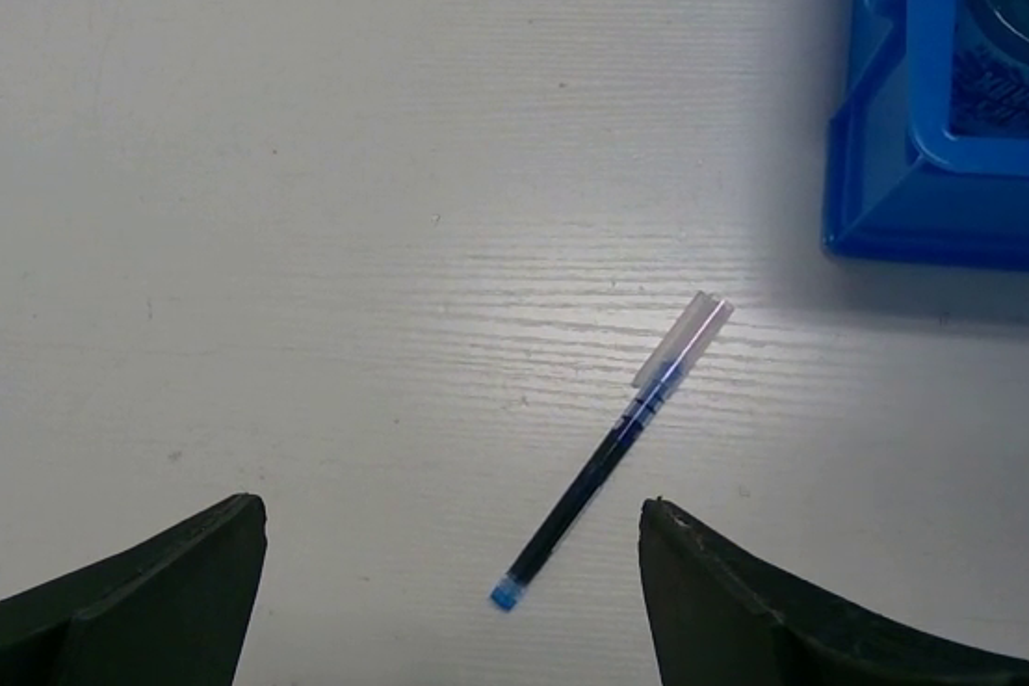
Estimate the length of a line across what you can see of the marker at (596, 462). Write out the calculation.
Physical span ≈ 14.3 cm
Edges: (493, 601), (717, 300)
Span in pixels = sqrt((717 - 493)^2 + (601 - 300)^2) = 375 px
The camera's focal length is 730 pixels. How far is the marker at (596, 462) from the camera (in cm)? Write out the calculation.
Distance from the camera = focal length * physical span / span in pixels = 730 * 14.3 / 375 = 27.8 cm
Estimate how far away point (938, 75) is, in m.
0.196
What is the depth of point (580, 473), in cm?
27.7
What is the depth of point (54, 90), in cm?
32.2
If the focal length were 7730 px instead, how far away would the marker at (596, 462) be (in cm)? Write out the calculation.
Distance from the camera = focal length * physical span / span in pixels = 7730 * 14.3 / 375 = 294.8 cm
